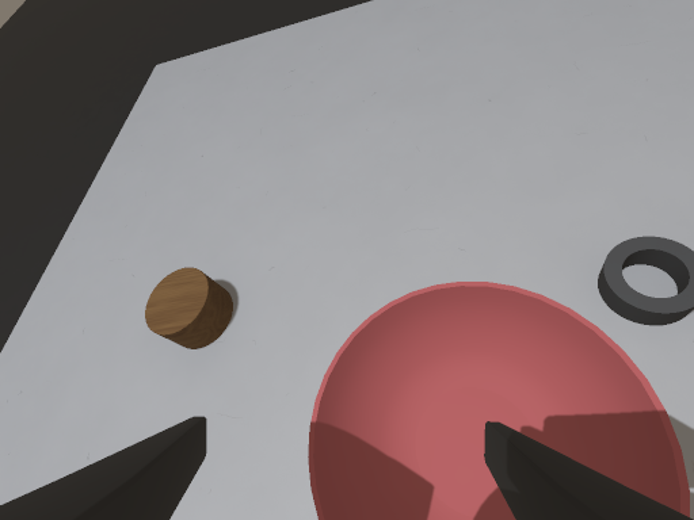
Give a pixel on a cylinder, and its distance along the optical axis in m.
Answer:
(189, 309), 0.306 m

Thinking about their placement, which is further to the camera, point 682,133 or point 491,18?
point 491,18

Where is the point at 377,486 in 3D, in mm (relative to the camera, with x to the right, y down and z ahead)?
(17, 128, 222)

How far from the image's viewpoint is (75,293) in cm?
41.8

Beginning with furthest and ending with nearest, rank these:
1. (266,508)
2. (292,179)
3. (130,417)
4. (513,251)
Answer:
(292,179)
(130,417)
(513,251)
(266,508)

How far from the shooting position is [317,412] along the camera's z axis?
217 mm

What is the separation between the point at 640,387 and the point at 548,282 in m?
0.096

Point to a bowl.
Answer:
[464,377]

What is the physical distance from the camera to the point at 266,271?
348 millimetres

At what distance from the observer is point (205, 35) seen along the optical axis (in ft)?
7.721

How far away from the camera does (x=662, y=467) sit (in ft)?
0.545

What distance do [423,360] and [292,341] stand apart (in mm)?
105

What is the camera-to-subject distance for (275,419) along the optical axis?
0.278 metres

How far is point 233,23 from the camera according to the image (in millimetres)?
2311

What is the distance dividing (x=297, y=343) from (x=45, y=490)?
0.213m

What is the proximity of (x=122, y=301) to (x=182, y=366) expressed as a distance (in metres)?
0.115

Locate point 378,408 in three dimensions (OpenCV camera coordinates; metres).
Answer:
(0.020, 0.092, 0.244)

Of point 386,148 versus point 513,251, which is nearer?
point 513,251

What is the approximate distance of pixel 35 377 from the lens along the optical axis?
0.374 m
